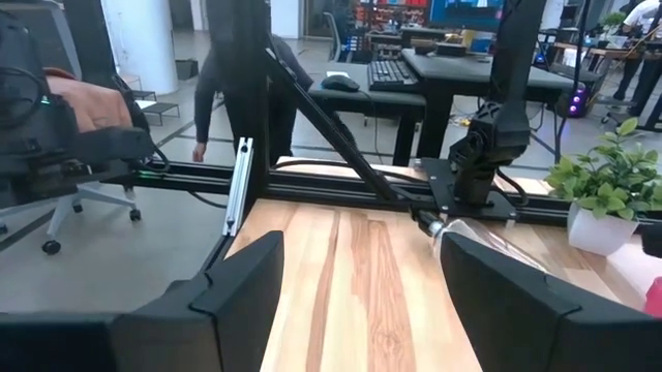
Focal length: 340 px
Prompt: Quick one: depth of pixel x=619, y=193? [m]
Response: roughly 0.413 m

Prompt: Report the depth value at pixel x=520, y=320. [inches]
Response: roughly 2.7 in

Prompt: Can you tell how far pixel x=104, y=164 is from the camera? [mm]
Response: roughly 280 mm

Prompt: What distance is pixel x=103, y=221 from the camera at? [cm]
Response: roughly 186.6 cm

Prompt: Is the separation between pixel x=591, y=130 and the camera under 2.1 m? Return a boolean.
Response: false

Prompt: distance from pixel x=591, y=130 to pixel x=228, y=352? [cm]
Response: roughly 481.5 cm

